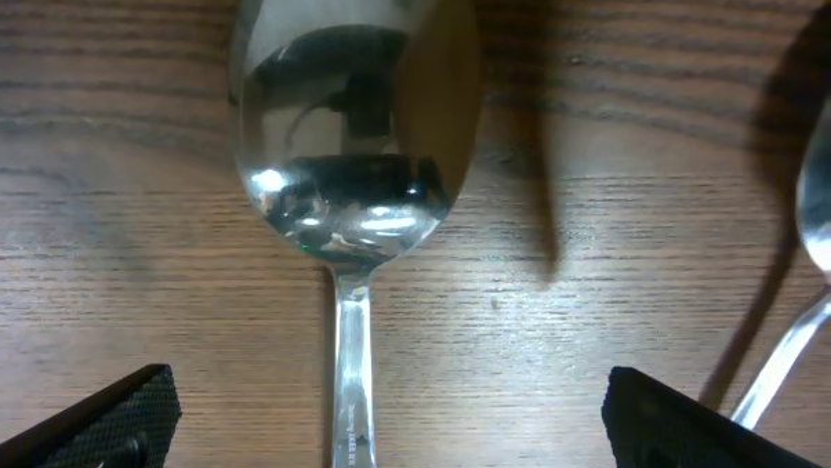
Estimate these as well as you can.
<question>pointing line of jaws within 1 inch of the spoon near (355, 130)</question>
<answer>No.</answer>
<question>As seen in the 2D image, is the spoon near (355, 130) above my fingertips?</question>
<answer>Yes.</answer>
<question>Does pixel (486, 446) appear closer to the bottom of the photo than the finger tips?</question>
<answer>Yes.</answer>
